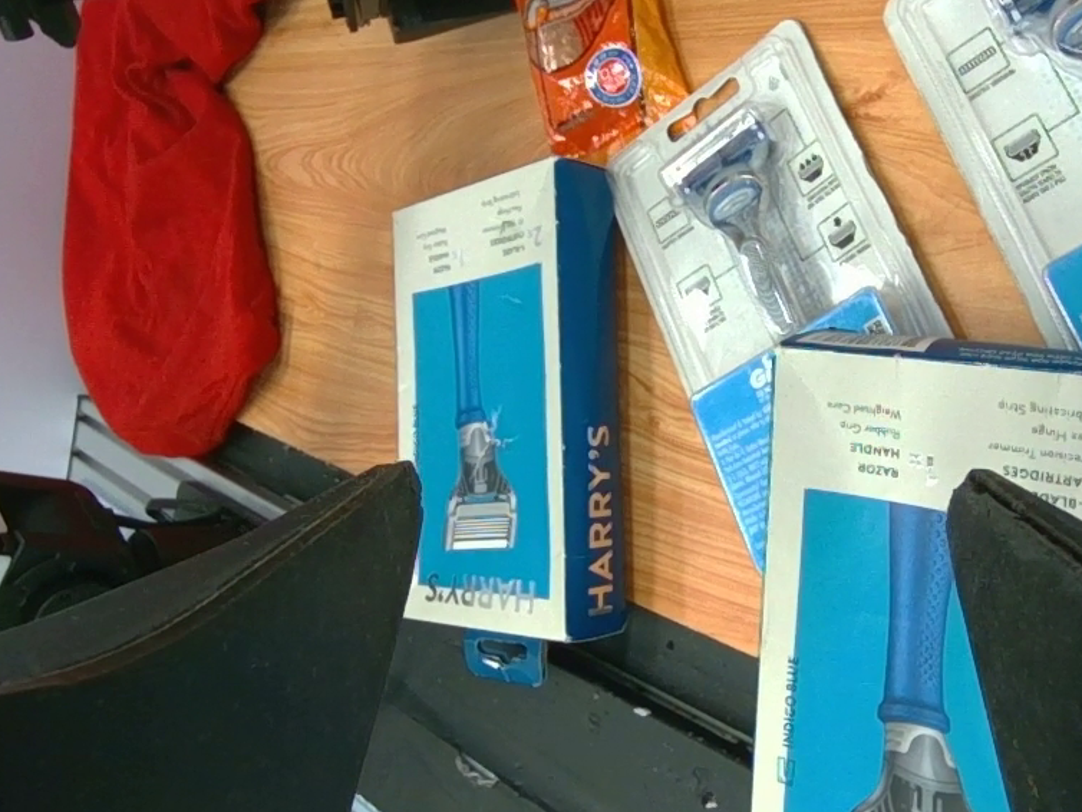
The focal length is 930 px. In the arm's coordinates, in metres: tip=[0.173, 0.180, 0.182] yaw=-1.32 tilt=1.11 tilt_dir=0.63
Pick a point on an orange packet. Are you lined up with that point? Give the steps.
Orange packet: pixel (587, 5)
Spot straight below the gripper: (1020, 483)
Offset right in the picture ≈ -0.160 m
Offset up in the picture ≈ 0.197 m
Picture right, in the arm's axes = (cos(yaw), sin(yaw)) = (cos(-1.32), sin(-1.32)) = (0.248, -0.969)
Picture up, in the arm's axes = (-sin(yaw), cos(yaw)) = (0.969, 0.248)
Move = offset right × picture right + offset up × picture up = -0.160 × (0.248, -0.969) + 0.197 × (0.969, 0.248) = (0.151, 0.204) m
New position = tip + move = (0.173, 0.180) + (0.151, 0.204) = (0.324, 0.384) m
Distance to move = √(0.151² + 0.204²) = 0.254 m
Lined up (within 0.02 m)? 0.254 ≥ 0.02, so no
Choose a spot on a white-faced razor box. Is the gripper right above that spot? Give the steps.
White-faced razor box: pixel (504, 246)
Spot straight below the gripper: (1020, 483)
Offset right in the picture ≈ -0.196 m
Offset up in the picture ≈ 0.099 m
Picture right, in the arm's axes = (cos(yaw), sin(yaw)) = (cos(-1.32), sin(-1.32)) = (0.248, -0.969)
Picture up, in the arm's axes = (-sin(yaw), cos(yaw)) = (0.969, 0.248)
Move = offset right × picture right + offset up × picture up = -0.196 × (0.248, -0.969) + 0.099 × (0.969, 0.248) = (0.047, 0.214) m
New position = tip + move = (0.173, 0.180) + (0.047, 0.214) = (0.220, 0.394) m
Distance to move = √(0.047² + 0.214²) = 0.219 m
Lined up (within 0.02 m)? 0.219 ≥ 0.02, so no
